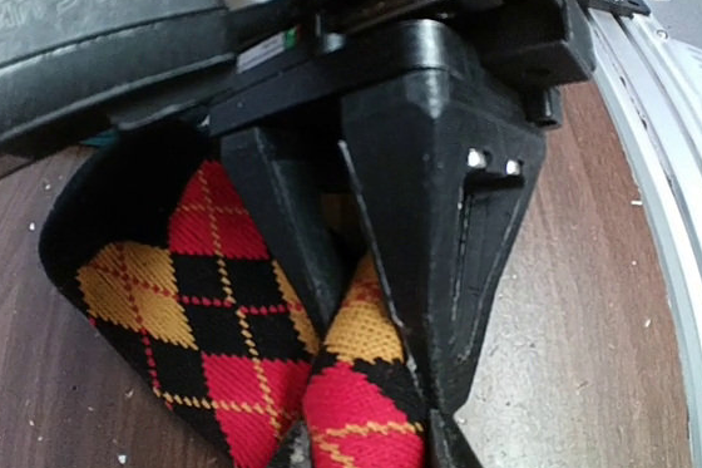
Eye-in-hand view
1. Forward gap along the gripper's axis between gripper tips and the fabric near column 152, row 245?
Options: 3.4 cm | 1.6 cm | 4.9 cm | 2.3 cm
4.9 cm
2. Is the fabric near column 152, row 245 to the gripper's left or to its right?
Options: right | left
left
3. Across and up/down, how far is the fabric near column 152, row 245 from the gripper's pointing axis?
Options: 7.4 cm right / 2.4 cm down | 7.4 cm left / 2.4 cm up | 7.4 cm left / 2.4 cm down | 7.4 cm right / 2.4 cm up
7.4 cm left / 2.4 cm up
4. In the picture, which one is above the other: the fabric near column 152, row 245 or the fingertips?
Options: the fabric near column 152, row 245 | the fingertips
the fabric near column 152, row 245
